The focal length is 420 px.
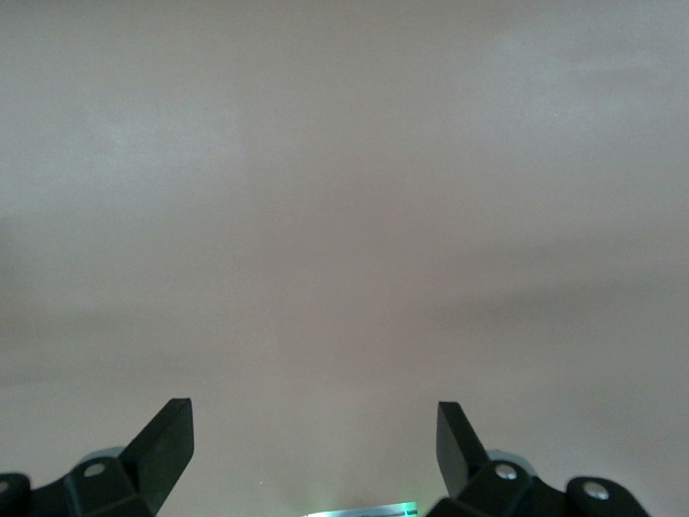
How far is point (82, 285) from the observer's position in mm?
596

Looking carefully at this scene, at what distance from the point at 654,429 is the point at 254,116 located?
0.760 metres

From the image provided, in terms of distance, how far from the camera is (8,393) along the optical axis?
2.056 ft

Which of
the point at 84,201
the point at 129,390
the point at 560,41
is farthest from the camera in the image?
the point at 129,390

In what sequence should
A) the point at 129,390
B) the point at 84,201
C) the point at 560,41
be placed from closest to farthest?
the point at 560,41 < the point at 84,201 < the point at 129,390

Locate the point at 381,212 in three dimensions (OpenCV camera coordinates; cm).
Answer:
(4.8, -6.6, 57.9)

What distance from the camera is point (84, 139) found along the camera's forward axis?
0.558 metres

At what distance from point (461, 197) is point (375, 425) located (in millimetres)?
366

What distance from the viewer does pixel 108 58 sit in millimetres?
539

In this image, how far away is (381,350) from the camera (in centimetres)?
61.7

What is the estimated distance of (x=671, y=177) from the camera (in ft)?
1.873

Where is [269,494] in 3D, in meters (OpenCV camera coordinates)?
(-0.124, 0.376, 0.663)

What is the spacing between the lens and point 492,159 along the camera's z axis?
566mm

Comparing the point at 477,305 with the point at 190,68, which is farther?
the point at 477,305

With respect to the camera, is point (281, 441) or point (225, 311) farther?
point (281, 441)

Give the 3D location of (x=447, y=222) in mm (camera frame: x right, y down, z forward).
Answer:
(139, -53, 581)

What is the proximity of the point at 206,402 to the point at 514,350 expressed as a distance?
0.470 meters

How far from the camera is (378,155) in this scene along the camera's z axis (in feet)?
1.850

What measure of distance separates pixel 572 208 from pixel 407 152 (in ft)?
0.803

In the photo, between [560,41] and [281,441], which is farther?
[281,441]

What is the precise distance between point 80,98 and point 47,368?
396mm

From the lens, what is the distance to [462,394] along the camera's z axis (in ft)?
2.069

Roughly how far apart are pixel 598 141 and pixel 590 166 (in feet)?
0.111
